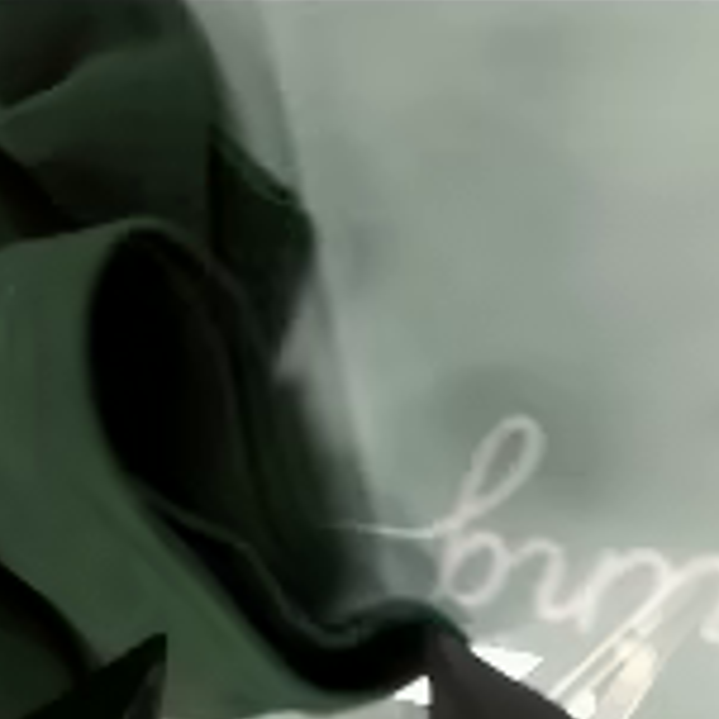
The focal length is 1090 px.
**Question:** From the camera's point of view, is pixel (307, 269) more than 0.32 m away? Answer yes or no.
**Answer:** No.

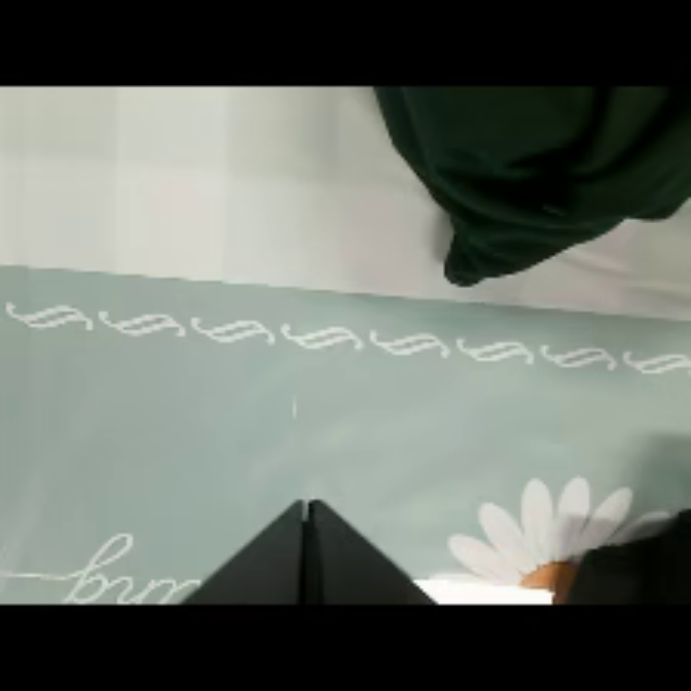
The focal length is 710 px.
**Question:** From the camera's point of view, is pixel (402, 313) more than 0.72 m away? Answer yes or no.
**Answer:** No.

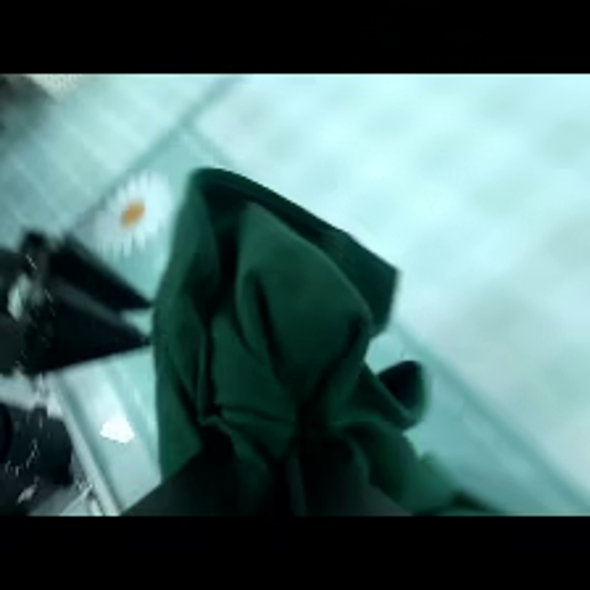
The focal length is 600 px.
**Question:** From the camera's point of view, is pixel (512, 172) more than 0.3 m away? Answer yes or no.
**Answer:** Yes.

